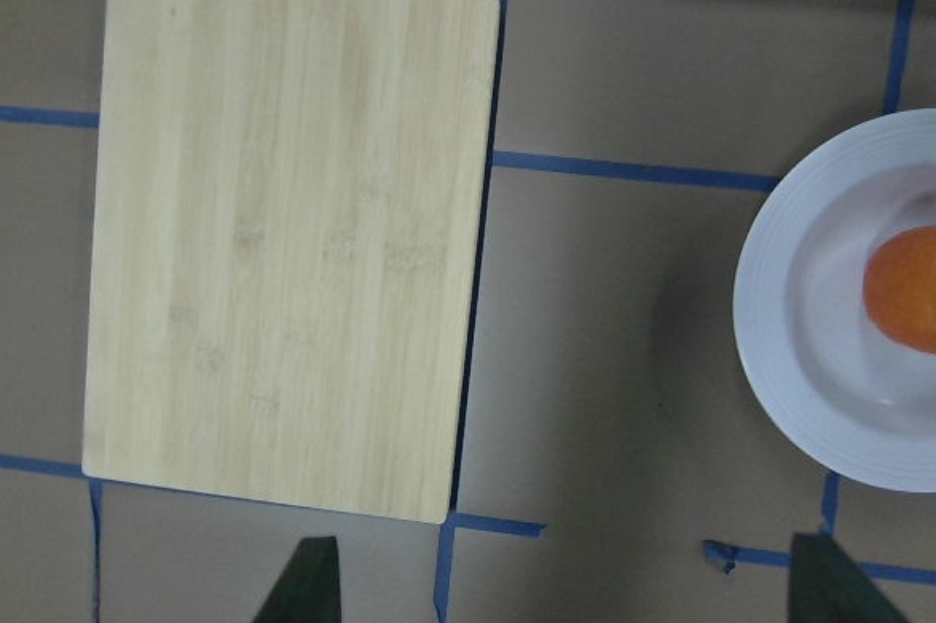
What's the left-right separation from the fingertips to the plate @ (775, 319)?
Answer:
Laterally, the plate @ (775, 319) lies away from the gripper tips by 0.147 m to the right.
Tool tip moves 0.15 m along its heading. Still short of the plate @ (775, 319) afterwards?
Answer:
Yes.
